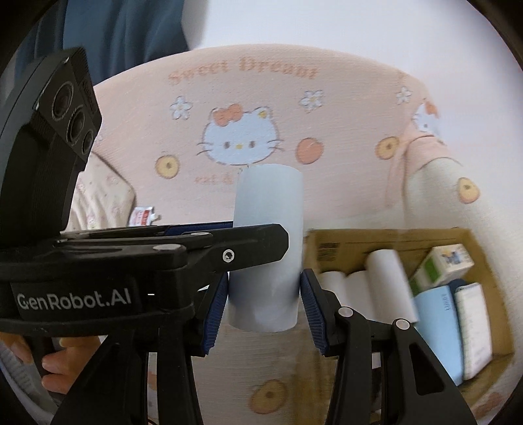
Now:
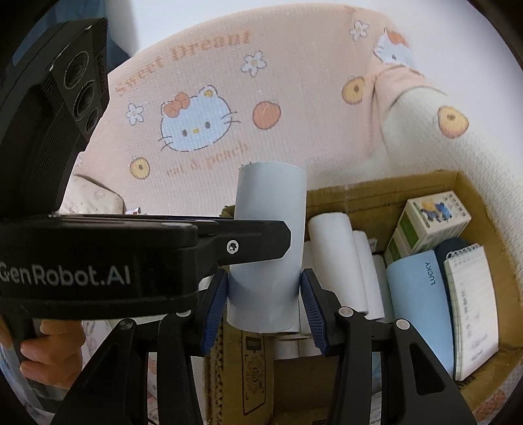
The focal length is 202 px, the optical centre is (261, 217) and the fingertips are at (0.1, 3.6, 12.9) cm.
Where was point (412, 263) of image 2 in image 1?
[432, 294]
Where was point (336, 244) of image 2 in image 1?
[392, 275]
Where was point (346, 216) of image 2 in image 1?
[397, 254]
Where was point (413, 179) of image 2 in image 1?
[437, 232]
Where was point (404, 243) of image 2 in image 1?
[425, 280]
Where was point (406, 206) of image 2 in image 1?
[431, 252]
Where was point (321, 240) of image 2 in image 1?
[380, 271]
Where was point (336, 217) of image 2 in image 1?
[391, 253]
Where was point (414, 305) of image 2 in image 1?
[433, 324]
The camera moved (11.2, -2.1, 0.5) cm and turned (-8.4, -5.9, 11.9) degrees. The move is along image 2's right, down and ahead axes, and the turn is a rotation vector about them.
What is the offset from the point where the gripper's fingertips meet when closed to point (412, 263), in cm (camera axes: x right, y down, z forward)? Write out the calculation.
In image 1: (432, 294)
Lens distortion: too large to triangulate
Depth ≈ 16.0 cm
Right of the camera ≈ 15.5 cm
Down from the camera ≈ 4.6 cm
Offset = (right, down, depth) - fingertips = (15.5, 4.6, 16.0) - (0.1, 3.6, 12.9) = (15.4, 1.0, 3.1) cm
Between the fingers? no
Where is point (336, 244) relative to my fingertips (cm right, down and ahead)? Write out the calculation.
In image 1: (392, 275)
Lens distortion: too large to triangulate
Depth ≈ 17.8 cm
Right of the camera ≈ 7.0 cm
Down from the camera ≈ 2.5 cm
Offset = (right, down, depth) - fingertips = (7.0, 2.5, 17.8) - (0.1, 3.6, 12.9) = (6.9, -1.1, 4.9) cm
Between the fingers? no
